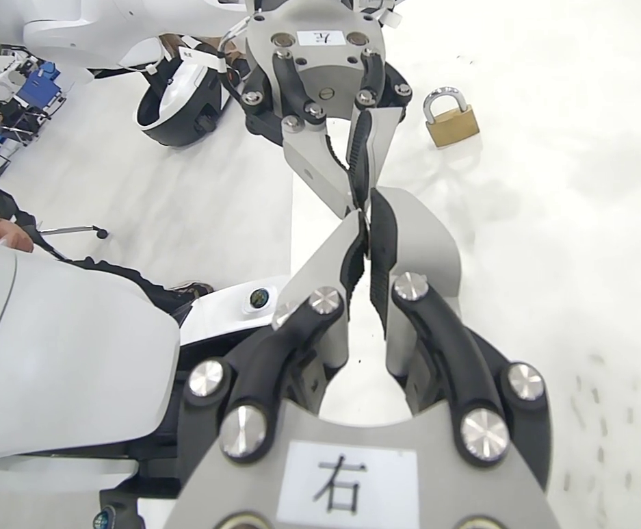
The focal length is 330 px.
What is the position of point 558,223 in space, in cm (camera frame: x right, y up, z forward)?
(17.2, 2.8, 21.3)

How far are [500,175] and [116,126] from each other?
3.558 meters

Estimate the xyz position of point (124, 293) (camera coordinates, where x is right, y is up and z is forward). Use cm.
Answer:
(-23.8, -3.4, 43.4)

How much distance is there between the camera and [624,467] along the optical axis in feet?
0.514

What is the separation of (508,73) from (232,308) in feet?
2.563

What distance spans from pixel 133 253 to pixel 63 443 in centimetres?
172.0

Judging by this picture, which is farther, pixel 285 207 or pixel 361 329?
pixel 285 207

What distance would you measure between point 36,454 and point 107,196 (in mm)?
2519

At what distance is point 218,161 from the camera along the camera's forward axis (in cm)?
178.5

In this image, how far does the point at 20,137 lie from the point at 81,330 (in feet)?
16.428

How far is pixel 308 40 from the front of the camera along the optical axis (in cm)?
14.9

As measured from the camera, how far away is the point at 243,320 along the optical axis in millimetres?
834

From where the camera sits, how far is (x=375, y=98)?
13.5 centimetres

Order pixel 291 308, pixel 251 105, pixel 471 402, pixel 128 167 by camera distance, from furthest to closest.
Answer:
pixel 128 167 → pixel 251 105 → pixel 291 308 → pixel 471 402

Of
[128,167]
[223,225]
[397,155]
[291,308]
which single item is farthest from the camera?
[128,167]

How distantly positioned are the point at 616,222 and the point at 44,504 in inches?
89.79

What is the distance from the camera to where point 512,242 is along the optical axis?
0.750ft

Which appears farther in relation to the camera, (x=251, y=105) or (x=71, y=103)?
(x=71, y=103)

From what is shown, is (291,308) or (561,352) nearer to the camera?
(291,308)

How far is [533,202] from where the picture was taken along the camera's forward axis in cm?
22.9

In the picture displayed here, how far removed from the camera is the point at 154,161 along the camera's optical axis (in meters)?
2.233

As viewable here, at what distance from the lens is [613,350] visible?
0.174 metres

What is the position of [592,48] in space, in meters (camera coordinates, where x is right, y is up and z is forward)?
(0.250, 0.195, 0.238)
